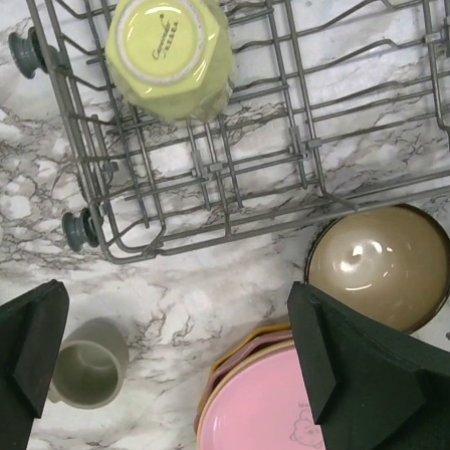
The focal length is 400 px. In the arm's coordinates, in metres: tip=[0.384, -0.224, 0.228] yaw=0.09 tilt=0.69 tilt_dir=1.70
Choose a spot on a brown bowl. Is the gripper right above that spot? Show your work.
Brown bowl: at (383, 260)
Spot straight below the gripper: (195, 221)
Error right in the picture ≈ 0.166 m
Error up in the picture ≈ -0.033 m
Picture right, in the arm's axes = (cos(yaw), sin(yaw)) = (cos(0.09), sin(0.09)) = (0.996, 0.090)
Picture up, in the arm's axes = (-sin(yaw), cos(yaw)) = (-0.090, 0.996)
Move = error right × picture right + error up × picture up = 0.166 × (0.996, 0.090) + (-0.033) × (-0.090, 0.996) = (0.168, -0.018) m
Target = tip + move = (0.384, -0.224) + (0.168, -0.018) = (0.552, -0.242) m
Length of the move = √(0.168² + (-0.018)²) = 0.169 m
Lined up (within 0.02 m)? 0.169 ≥ 0.02, so no
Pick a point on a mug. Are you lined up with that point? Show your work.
Mug: at (168, 51)
Spot straight below the gripper: (195, 221)
Error right in the picture ≈ -0.009 m
Error up in the picture ≈ 0.108 m
Picture right, in the arm's axes = (cos(yaw), sin(yaw)) = (cos(0.09), sin(0.09)) = (0.996, 0.090)
Picture up, in the arm's axes = (-sin(yaw), cos(yaw)) = (-0.090, 0.996)
Move = error right × picture right + error up × picture up = -0.009 × (0.996, 0.090) + 0.108 × (-0.090, 0.996) = (-0.019, 0.107) m
Target = tip + move = (0.384, -0.224) + (-0.019, 0.107) = (0.365, -0.117) m
Length of the move = √((-0.019)² + 0.107²) = 0.109 m
Lined up (within 0.02 m)? 0.109 ≥ 0.02, so no
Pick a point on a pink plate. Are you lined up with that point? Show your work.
Pink plate: at (259, 433)
Spot straight below the gripper: (195, 221)
Error right in the picture ≈ 0.059 m
Error up in the picture ≈ -0.185 m
Picture right, in the arm's axes = (cos(yaw), sin(yaw)) = (cos(0.09), sin(0.09)) = (0.996, 0.090)
Picture up, in the arm's axes = (-sin(yaw), cos(yaw)) = (-0.090, 0.996)
Move = error right × picture right + error up × picture up = 0.059 × (0.996, 0.090) + (-0.185) × (-0.090, 0.996) = (0.075, -0.179) m
Target = tip + move = (0.384, -0.224) + (0.075, -0.179) = (0.459, -0.403) m
Length of the move = √(0.075² + (-0.179)²) = 0.194 m
Lined up (within 0.02 m)? 0.194 ≥ 0.02, so no
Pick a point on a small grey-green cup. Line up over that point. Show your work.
Small grey-green cup: at (92, 361)
Spot straight below the gripper: (195, 221)
Error right in the picture ≈ -0.101 m
Error up in the picture ≈ -0.137 m
Picture right, in the arm's axes = (cos(yaw), sin(yaw)) = (cos(0.09), sin(0.09)) = (0.996, 0.090)
Picture up, in the arm's axes = (-sin(yaw), cos(yaw)) = (-0.090, 0.996)
Move = error right × picture right + error up × picture up = -0.101 × (0.996, 0.090) + (-0.137) × (-0.090, 0.996) = (-0.088, -0.146) m
Target = tip + move = (0.384, -0.224) + (-0.088, -0.146) = (0.296, -0.370) m
Length of the move = √((-0.088)² + (-0.146)²) = 0.170 m
Lined up already (within 0.02 m)? 0.170 ≥ 0.02, so no
